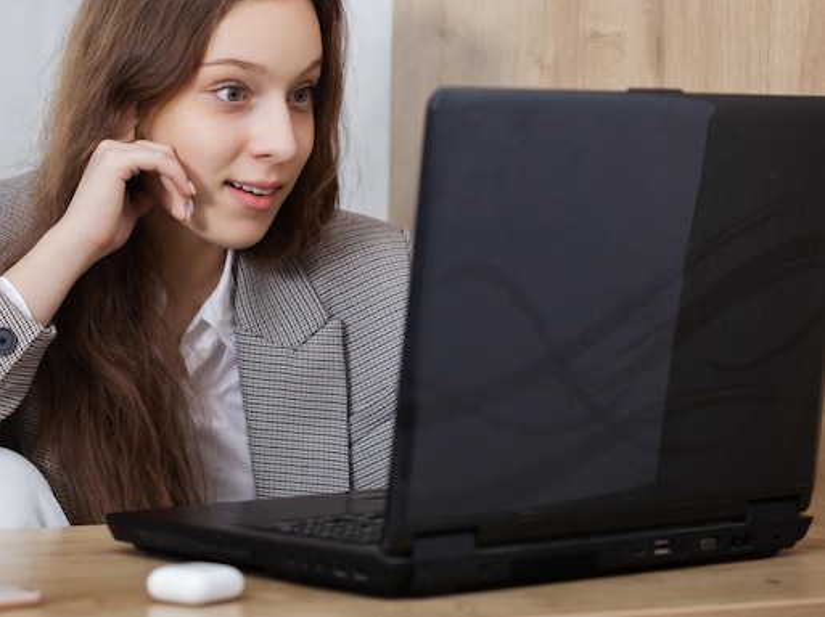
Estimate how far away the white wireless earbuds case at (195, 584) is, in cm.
160.0
